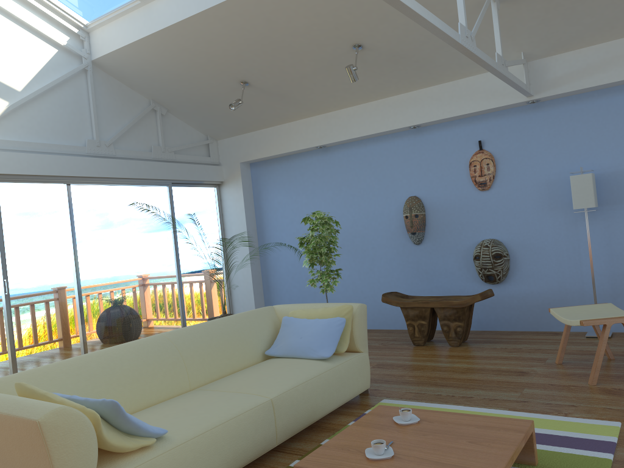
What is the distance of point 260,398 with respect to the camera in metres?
2.86

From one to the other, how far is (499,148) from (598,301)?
5.58ft

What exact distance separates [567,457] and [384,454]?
928 millimetres

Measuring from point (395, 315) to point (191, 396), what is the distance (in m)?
3.52

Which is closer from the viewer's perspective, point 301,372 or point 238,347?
point 301,372

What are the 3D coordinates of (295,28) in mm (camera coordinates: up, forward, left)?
(1862, 4893, 152)

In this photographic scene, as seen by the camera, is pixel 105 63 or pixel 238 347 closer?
pixel 238 347

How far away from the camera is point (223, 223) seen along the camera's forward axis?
23.8 feet

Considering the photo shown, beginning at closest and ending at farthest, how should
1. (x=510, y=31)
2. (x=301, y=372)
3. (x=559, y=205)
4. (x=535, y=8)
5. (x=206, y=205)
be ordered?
(x=301, y=372) → (x=535, y=8) → (x=510, y=31) → (x=559, y=205) → (x=206, y=205)

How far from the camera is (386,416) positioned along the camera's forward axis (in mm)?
2747

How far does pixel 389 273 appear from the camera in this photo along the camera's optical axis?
6136 mm

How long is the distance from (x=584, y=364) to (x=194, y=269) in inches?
177

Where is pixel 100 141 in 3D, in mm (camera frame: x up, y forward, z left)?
(979, 5731, 2239)

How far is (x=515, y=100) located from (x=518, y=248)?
1.42 m

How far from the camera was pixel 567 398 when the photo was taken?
11.0 feet

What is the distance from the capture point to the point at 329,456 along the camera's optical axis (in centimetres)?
233

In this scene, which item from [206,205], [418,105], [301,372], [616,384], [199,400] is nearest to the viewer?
[199,400]

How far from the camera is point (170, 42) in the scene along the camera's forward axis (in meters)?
5.29

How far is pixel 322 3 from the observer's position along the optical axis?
179 inches

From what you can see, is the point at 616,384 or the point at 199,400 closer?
the point at 199,400

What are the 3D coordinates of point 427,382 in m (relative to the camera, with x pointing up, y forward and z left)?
(-1.09, 3.98, -0.85)

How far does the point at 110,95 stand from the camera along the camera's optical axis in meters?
5.95

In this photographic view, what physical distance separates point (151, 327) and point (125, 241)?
102cm
